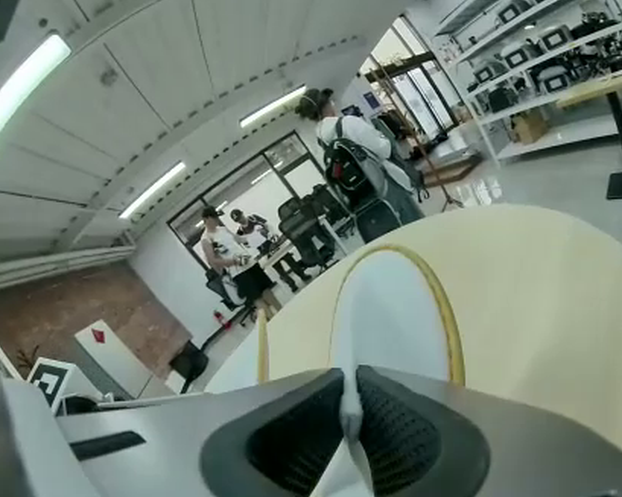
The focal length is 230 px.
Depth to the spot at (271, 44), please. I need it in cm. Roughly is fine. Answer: Around 243 cm.
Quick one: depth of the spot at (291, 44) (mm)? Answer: About 2634 mm.
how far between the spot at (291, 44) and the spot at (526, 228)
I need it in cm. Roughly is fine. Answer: Straight line: 370 cm.
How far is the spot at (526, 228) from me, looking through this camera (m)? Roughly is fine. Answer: I'd estimate 0.32 m.
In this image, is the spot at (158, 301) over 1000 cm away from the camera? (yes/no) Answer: No
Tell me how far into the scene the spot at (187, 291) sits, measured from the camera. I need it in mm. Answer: It's about 4816 mm away.
